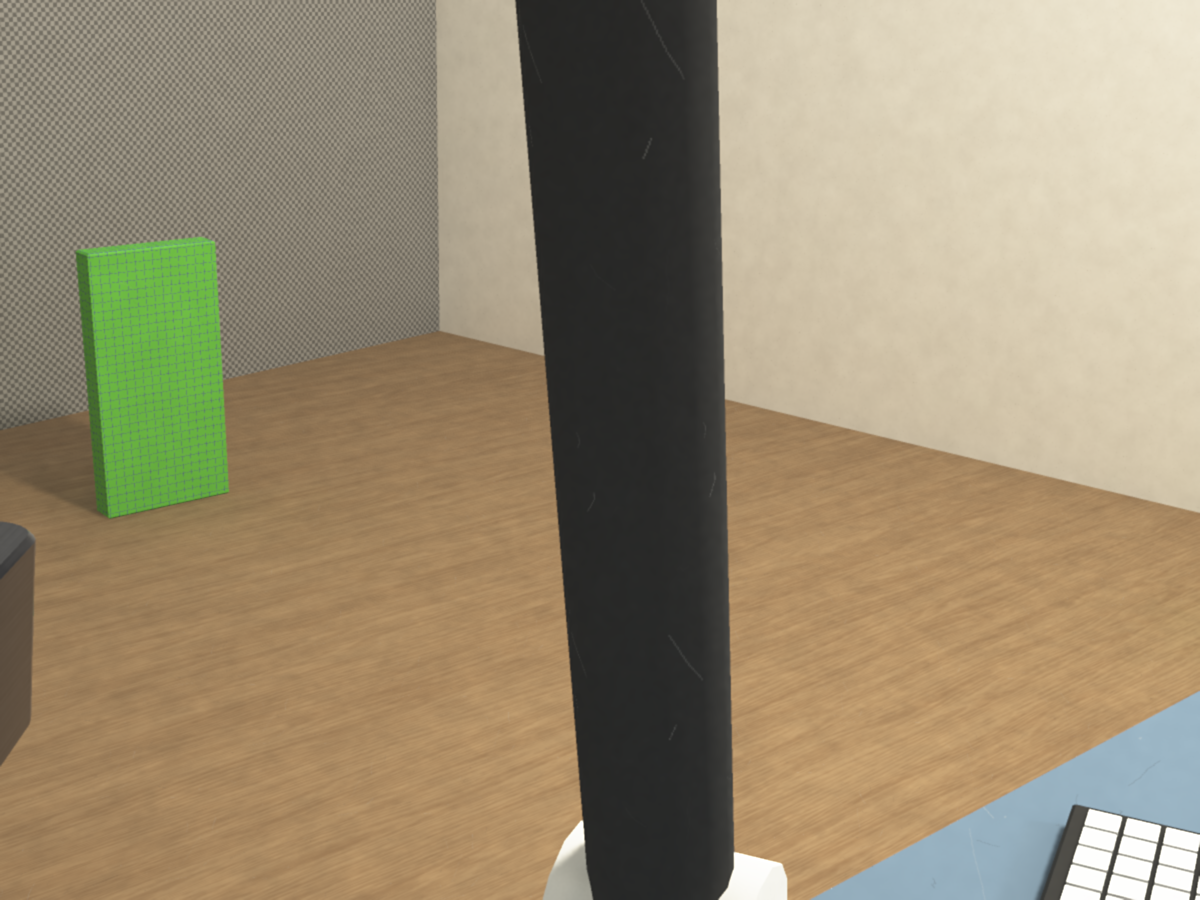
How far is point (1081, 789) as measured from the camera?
0.85 m

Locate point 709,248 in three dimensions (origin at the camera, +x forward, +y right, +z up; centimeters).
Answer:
(39.4, 2.8, 5.2)

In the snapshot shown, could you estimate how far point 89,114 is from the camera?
394.3 centimetres

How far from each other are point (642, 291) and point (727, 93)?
12.690ft

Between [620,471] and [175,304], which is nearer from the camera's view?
[620,471]

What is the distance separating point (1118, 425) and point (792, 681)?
137.8 centimetres

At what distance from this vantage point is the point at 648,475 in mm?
413

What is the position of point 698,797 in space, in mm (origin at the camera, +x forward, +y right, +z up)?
(471, 30, -106)

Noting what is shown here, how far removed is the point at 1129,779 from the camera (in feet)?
2.82

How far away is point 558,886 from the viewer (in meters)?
0.51

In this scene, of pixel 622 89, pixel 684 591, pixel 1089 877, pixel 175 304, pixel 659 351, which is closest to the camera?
pixel 622 89

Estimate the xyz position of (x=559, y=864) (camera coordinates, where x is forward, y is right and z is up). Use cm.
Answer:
(51.7, -1.4, -13.9)

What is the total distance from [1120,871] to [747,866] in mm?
313

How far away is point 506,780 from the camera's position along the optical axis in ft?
7.65

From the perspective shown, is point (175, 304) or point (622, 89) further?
point (175, 304)

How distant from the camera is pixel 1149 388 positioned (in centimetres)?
355.4

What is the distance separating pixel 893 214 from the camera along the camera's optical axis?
3886 millimetres

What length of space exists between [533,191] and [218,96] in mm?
4070

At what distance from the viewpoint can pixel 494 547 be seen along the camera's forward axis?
10.635 ft

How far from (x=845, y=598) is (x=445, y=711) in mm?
892

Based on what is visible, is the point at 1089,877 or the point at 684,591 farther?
the point at 1089,877

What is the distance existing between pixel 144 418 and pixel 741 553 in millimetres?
1321

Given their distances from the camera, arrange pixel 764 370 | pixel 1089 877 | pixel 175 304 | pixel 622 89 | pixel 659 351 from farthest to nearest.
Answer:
pixel 764 370 → pixel 175 304 → pixel 1089 877 → pixel 659 351 → pixel 622 89
